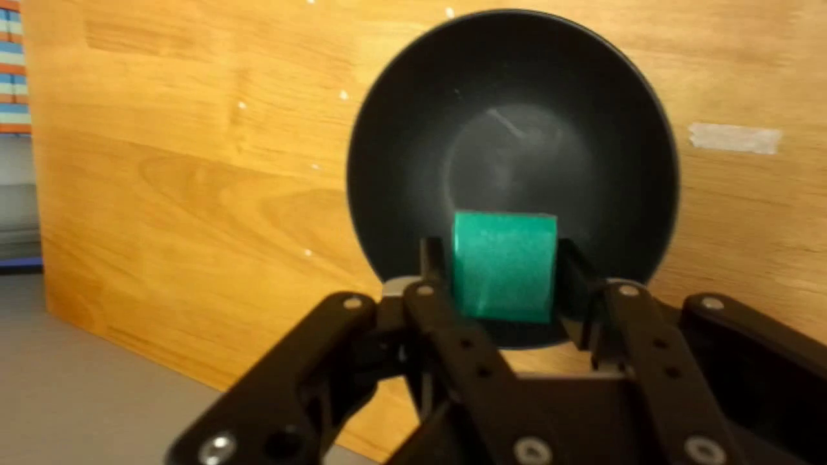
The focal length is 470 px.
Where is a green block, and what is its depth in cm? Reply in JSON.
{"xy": [506, 266], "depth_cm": 14.9}
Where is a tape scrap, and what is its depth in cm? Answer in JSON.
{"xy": [734, 138], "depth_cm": 24.6}
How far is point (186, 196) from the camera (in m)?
0.417
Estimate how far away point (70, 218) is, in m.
0.494
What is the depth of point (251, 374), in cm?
9.3
